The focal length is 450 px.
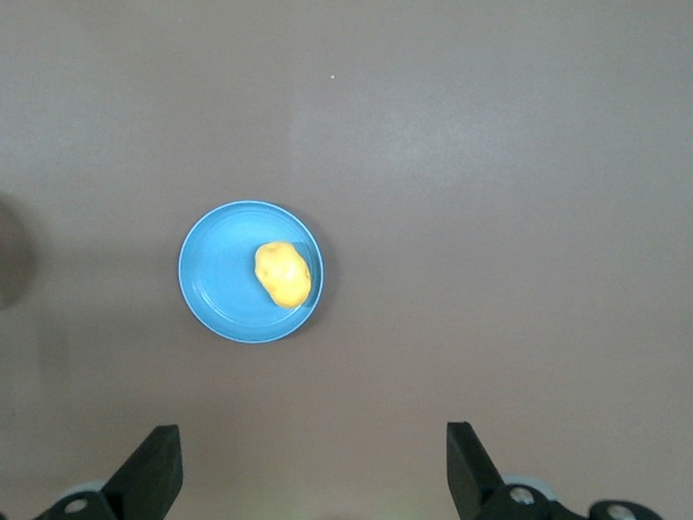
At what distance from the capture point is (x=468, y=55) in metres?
0.599

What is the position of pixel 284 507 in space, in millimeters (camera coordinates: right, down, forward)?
(-98, 393, 705)

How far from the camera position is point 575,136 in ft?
2.019

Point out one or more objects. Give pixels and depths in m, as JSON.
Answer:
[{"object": "plate", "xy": [219, 296], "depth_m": 0.641}, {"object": "potato", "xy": [283, 272], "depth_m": 0.590}]

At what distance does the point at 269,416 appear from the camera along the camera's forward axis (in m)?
0.680

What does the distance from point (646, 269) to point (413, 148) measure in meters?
0.379

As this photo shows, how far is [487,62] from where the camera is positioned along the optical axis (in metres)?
0.601

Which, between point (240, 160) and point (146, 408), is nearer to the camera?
point (240, 160)

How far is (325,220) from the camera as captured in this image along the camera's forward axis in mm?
633

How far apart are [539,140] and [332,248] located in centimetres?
31.9

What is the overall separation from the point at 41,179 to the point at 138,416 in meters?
0.371

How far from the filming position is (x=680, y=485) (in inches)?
27.58

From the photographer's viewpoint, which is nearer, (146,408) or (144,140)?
(144,140)

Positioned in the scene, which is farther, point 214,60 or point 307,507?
point 307,507

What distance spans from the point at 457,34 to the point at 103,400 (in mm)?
728

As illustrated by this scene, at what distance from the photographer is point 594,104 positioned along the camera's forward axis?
0.609m

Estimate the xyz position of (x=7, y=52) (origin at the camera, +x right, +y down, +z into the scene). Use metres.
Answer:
(-0.449, -0.276, 0.596)

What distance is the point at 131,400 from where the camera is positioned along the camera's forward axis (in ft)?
2.216
